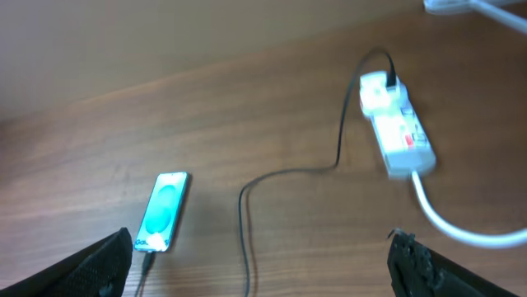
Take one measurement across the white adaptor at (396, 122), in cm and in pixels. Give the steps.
Real size ≈ 7.2 cm
Endpoints: (376, 131), (416, 115)
Apparent size = sqrt((416 - 376)^2 + (131 - 115)^2) = 43 px
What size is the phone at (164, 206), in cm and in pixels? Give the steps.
Real size ≈ 14.3 cm
Endpoints: (150, 251), (176, 173)
Apparent size = sqrt((176 - 150)^2 + (251 - 173)^2) = 82 px
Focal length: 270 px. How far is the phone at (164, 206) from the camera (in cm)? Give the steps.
Distance from the camera = focal length * real size / apparent size = 270 * 14.3 / 82 = 47.1 cm
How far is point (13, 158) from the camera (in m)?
0.717
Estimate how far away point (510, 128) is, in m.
0.393
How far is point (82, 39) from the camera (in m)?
0.652
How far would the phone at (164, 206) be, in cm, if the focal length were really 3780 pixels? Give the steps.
Distance from the camera = focal length * real size / apparent size = 3780 * 14.3 / 82 = 659.2 cm
